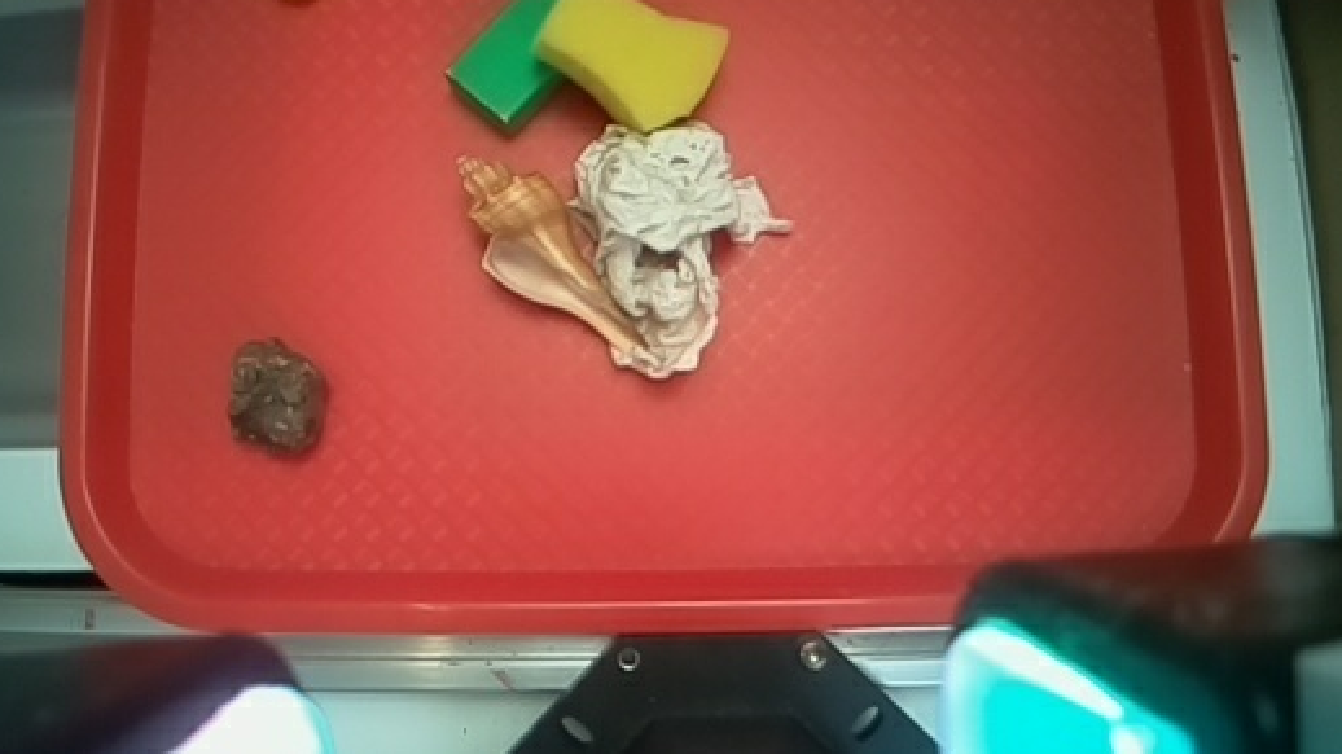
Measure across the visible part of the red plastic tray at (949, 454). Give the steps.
Actual size: about 40.5 cm
Opposite edges: (71, 219), (1244, 193)
Size in pixels = sqrt((1244 - 71)^2 + (219 - 193)^2) = 1173 px
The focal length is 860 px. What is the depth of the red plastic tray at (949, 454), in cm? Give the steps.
Depth = focal length * actual size / size in pixels = 860 * 40.5 / 1173 = 29.7 cm
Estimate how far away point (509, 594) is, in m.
0.277
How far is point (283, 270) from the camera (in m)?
0.294
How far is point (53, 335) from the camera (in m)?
0.295
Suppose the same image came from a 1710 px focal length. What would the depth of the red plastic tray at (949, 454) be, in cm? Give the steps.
Depth = focal length * actual size / size in pixels = 1710 * 40.5 / 1173 = 59.0 cm
